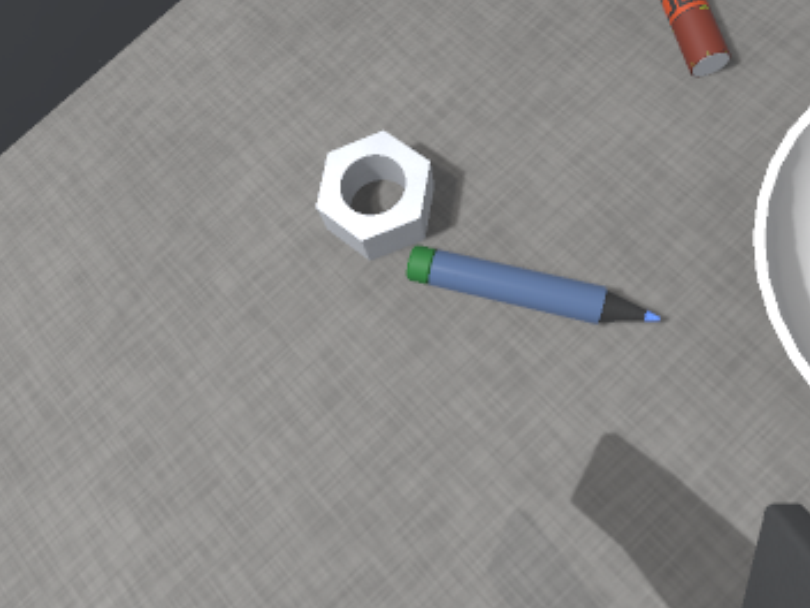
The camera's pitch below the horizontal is 71°.
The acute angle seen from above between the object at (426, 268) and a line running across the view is 16°.
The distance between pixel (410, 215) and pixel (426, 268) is 0.020 m.
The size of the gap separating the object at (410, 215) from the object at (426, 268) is 0.004 m.
